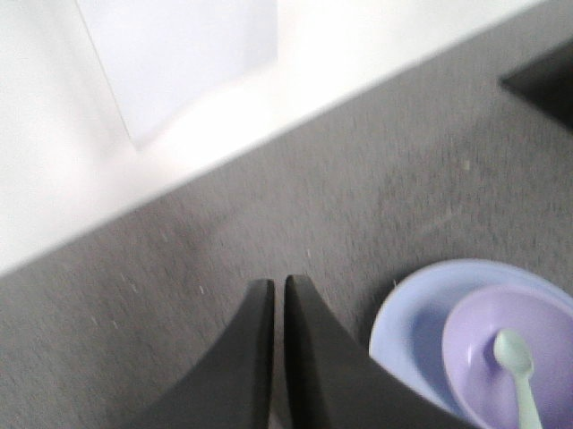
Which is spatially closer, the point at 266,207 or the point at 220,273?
the point at 220,273

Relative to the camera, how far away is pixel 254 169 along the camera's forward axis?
0.60 metres

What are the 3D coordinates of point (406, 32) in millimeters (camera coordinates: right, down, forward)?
(183, -235, 639)

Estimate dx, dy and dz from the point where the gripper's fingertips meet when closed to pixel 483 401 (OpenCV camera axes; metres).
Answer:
(0.179, 0.150, 0.273)

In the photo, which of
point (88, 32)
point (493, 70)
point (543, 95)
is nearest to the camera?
point (88, 32)

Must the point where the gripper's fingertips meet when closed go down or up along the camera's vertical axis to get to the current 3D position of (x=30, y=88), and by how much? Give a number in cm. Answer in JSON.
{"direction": "up", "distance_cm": 12.8}

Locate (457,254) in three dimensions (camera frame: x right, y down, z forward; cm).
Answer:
(20.1, 6.5, 50.2)

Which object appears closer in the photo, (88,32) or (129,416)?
(88,32)

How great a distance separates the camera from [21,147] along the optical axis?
436 millimetres

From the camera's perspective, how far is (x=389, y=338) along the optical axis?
1.384 feet

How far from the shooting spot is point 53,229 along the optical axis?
52.8cm

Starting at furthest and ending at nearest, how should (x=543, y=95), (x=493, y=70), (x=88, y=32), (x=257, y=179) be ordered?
(x=493, y=70) > (x=543, y=95) > (x=257, y=179) > (x=88, y=32)

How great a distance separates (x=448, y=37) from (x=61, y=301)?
663 mm

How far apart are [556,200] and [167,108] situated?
0.47m

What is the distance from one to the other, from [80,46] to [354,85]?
1.283ft

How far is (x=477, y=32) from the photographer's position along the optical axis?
0.74 meters

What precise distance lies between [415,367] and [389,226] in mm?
171

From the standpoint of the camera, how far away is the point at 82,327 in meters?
0.48

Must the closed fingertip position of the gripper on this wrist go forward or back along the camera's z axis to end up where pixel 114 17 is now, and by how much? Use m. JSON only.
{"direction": "forward", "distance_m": 0.259}

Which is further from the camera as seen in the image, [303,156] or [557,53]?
[557,53]

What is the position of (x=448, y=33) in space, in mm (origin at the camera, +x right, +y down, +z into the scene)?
(267, -256, 699)

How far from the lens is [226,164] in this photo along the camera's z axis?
60.9 centimetres

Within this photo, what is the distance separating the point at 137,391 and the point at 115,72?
0.31 m

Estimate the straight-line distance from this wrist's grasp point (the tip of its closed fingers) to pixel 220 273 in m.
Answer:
0.40

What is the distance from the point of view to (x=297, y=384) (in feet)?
0.30

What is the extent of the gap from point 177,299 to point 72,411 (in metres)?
0.14

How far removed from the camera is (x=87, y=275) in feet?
1.71
